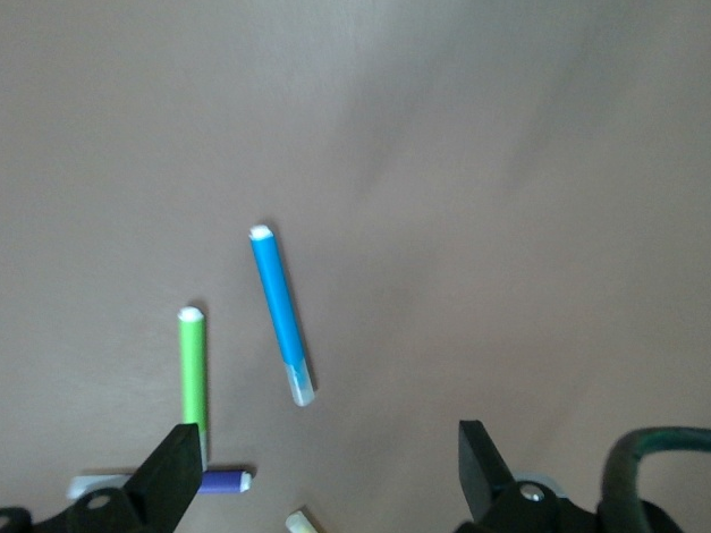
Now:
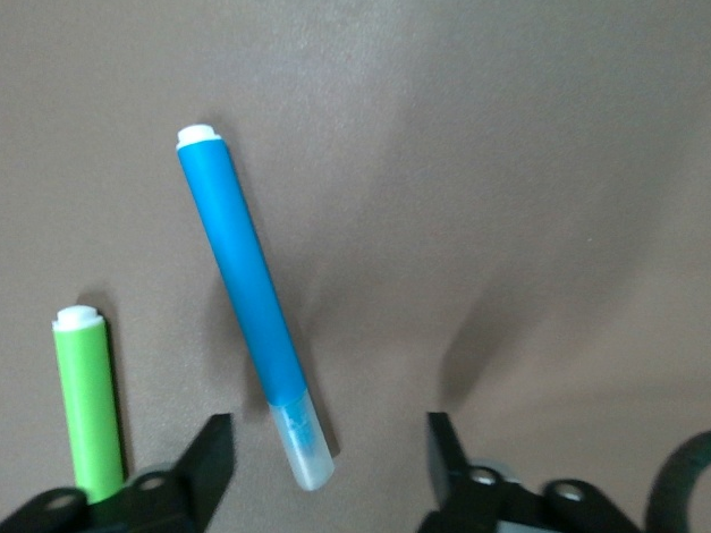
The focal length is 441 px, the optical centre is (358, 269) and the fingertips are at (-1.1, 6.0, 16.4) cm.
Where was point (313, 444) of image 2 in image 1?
[305, 384]
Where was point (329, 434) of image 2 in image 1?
[313, 380]
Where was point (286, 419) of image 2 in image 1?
[292, 370]
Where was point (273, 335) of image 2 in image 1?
[290, 331]
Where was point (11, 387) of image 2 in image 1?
[151, 344]
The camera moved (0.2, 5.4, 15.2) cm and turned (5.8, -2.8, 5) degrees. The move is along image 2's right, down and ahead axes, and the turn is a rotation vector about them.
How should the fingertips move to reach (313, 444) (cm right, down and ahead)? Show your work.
Same point in image 1: (305, 384)
Lens distortion: small
Without the rotation = (305, 384) rotated by (-5.8, 2.8, -5) degrees = (338, 436)
Parallax in x = 338 - 313 = 25 px
Pixels from centre = 338 - 358 = -20 px
Depth = (focal length * move right - pixels from centre * move ahead) / parallax = (441 * 0.2 - (-20) * 15.2) / 25 = (88.2 - (-304)) / 25 = 392.2 / 25 = 15.7 cm
Right of the camera = (x - centre x) * depth / focal length = (313 - 358) * 15.7 / 441 = -1.6 cm
Down from the camera = (y - centre y) * depth / focal length = (444 - 269) * 15.7 / 441 = 6.2 cm
From the fingertips = (right, down, depth) - fingertips = (-1.6, 6.2, 15.7) - (-1.1, 6.0, 16.4) = (-0.5, 0.2, -0.7) cm
Is that point where the fingertips would close? yes
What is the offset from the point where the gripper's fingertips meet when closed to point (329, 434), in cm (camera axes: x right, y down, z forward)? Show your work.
Same point in image 1: (313, 380)
Lens distortion: small
Without the rotation = (313, 380) rotated by (-5.8, 2.8, -5) degrees = (346, 431)
Parallax in x = 346 - 329 = 17 px
Pixels from centre = 346 - 358 = -12 px
Depth = (focal length * move right - pixels from centre * move ahead) / parallax = (441 * 0.2 - (-12) * 15.2) / 17 = (88.2 - (-182.4)) / 17 = 270.6 / 17 = 15.9 cm
Right of the camera = (x - centre x) * depth / focal length = (329 - 358) * 15.9 / 441 = -1.0 cm
Down from the camera = (y - centre y) * depth / focal length = (434 - 269) * 15.9 / 441 = 5.9 cm
From the fingertips = (right, down, depth) - fingertips = (-1.0, 5.9, 15.9) - (-1.1, 6.0, 16.4) = (0.1, -0.1, -0.5) cm
Is that point where the fingertips would close? yes
